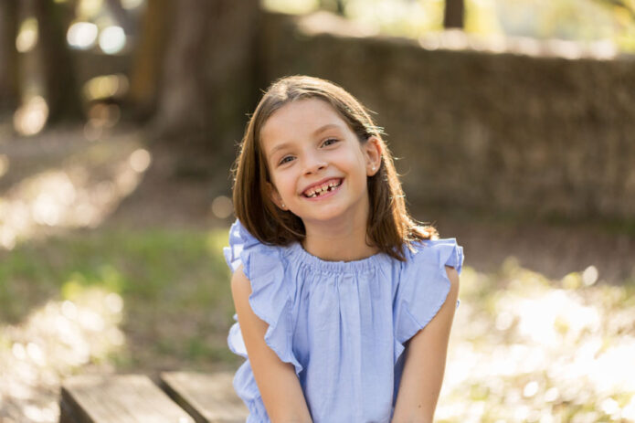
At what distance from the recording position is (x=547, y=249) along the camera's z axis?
7211 mm

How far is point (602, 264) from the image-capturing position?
6578 mm

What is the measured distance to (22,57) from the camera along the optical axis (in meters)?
18.8

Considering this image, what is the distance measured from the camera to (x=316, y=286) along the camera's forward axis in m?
2.25

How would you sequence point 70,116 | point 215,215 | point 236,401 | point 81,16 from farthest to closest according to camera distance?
point 81,16, point 70,116, point 215,215, point 236,401

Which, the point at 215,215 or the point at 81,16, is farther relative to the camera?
the point at 81,16

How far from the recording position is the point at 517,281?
6.29 meters

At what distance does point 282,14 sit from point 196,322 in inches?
206

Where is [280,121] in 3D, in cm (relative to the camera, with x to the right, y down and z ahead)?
(-10, -25, 221)

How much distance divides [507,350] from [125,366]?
2154 mm

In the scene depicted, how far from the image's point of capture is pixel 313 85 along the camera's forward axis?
2.26 m

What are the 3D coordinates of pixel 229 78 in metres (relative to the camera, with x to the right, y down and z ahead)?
(-1.07, -1.62, 9.78)

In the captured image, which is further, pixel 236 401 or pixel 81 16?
pixel 81 16

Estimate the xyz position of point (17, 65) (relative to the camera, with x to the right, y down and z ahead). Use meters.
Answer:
(-6.84, -3.34, 18.38)

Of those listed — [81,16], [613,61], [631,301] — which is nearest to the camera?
[631,301]

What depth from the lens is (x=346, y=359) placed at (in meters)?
2.21

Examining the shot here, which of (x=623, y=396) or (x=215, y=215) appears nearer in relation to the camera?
(x=623, y=396)

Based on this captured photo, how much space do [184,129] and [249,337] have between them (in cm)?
807

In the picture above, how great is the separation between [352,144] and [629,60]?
5.88 m

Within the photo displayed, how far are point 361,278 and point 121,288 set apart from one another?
3.84 meters

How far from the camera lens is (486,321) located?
17.3 ft

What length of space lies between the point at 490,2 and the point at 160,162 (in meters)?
10.7

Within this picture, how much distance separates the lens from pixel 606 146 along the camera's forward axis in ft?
24.6
